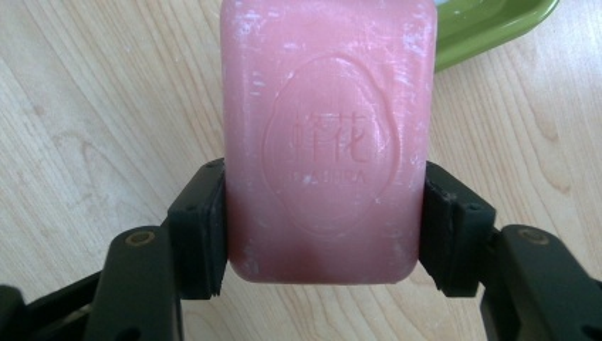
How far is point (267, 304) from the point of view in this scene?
0.156 metres

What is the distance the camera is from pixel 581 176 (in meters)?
0.173

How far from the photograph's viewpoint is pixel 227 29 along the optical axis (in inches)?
2.64

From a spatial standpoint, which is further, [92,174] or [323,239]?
[92,174]

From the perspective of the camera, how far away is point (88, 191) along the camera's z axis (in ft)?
0.455

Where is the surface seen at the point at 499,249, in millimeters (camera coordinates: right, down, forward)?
(43, 17, 66)

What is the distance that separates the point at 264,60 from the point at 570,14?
0.614 ft

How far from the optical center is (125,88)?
13.4cm

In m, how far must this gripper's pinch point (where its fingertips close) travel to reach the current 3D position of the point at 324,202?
0.039

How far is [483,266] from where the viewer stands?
7.0cm

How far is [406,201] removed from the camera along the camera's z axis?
75mm

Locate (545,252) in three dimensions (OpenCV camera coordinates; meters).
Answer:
(0.049, 0.016, 0.061)

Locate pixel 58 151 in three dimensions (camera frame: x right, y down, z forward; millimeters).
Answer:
(-106, -8, 135)

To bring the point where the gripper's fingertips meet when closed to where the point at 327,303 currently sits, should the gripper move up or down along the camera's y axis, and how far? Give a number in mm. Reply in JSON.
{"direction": "down", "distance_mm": 62}

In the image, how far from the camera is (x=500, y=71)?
0.161m

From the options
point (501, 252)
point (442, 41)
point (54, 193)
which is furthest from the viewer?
point (54, 193)

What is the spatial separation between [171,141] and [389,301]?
136 mm

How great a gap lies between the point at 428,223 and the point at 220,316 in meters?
0.120

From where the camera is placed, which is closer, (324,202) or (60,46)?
(324,202)

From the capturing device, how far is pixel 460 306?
0.168m

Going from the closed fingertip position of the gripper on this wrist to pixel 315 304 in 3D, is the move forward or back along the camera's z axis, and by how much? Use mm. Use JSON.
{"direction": "forward", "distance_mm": 46}

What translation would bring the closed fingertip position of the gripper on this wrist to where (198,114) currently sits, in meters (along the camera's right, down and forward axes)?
(-0.055, -0.032, 0.027)

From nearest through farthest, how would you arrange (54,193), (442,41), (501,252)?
(501,252), (442,41), (54,193)

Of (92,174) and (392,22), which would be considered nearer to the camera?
(392,22)

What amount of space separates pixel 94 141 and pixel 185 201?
9.5 centimetres

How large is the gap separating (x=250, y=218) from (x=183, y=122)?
0.082m
